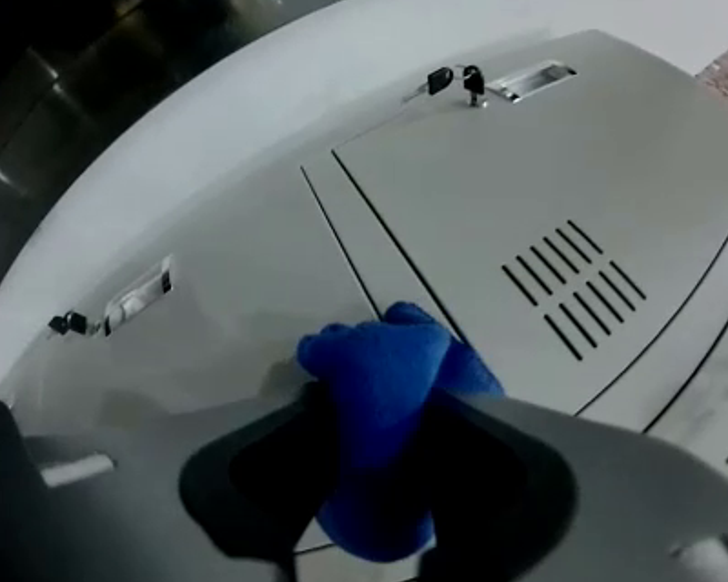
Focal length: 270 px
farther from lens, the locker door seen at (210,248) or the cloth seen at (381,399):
The locker door
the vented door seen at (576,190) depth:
14 centimetres
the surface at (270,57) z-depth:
21 centimetres
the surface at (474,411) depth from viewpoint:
7 centimetres
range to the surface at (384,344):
9 centimetres
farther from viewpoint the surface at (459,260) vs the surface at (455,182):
The surface at (455,182)
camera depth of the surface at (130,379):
18 centimetres
